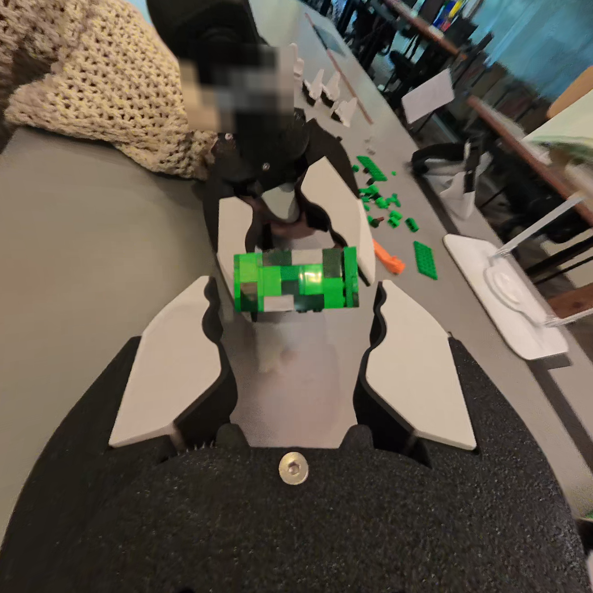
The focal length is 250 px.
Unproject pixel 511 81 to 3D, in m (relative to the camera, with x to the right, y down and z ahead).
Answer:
(3.042, -3.038, 3.518)

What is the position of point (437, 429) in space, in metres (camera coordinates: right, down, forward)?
(0.034, 0.032, 0.060)

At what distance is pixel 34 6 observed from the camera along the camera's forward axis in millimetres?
180

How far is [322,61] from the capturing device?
0.807m

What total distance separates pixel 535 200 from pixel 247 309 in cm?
184.9

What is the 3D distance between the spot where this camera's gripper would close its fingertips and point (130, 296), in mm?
127

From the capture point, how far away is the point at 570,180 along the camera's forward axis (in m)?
0.336

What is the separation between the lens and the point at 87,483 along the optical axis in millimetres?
50

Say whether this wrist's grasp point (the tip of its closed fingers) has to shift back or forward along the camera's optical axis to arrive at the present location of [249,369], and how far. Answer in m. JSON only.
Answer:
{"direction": "forward", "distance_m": 0.046}

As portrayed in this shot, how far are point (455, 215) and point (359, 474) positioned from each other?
596 millimetres

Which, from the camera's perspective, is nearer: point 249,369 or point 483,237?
point 249,369

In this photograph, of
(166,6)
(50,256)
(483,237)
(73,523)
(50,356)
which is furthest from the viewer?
(483,237)

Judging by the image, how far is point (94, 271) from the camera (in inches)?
7.09

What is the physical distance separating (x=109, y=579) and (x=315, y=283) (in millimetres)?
111

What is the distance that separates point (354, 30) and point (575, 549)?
16.496ft

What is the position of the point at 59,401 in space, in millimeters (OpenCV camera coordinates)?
(-132, 59, 139)

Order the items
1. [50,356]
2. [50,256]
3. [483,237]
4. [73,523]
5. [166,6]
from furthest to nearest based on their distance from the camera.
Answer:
[483,237] → [50,256] → [50,356] → [166,6] → [73,523]

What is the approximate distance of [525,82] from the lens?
338.4 cm

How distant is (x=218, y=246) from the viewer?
177mm

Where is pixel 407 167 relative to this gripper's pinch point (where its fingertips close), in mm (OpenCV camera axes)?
(240, -269, 396)

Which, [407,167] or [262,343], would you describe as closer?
[262,343]

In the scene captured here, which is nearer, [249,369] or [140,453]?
[140,453]

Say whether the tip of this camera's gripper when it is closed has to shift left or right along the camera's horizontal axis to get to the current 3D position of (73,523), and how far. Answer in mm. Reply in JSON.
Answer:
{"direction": "left", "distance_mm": 41}

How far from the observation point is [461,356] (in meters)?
0.080

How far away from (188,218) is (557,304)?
265.4 cm

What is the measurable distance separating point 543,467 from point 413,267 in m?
0.327

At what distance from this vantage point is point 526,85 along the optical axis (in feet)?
11.035
